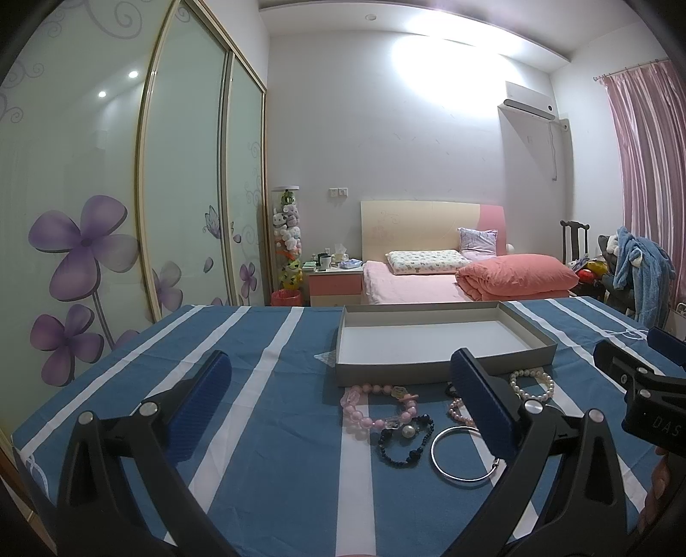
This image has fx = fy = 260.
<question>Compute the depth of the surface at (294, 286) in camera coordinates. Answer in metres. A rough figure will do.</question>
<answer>About 2.26 metres</answer>
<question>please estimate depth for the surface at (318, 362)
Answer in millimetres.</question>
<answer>About 364 millimetres</answer>
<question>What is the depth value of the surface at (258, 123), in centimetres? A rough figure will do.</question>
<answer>About 200 centimetres</answer>
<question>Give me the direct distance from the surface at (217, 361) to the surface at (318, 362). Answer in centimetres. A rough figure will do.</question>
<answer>About 28 centimetres</answer>
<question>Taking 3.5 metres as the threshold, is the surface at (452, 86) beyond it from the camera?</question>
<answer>No</answer>
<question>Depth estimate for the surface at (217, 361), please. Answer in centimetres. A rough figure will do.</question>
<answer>About 9 centimetres</answer>
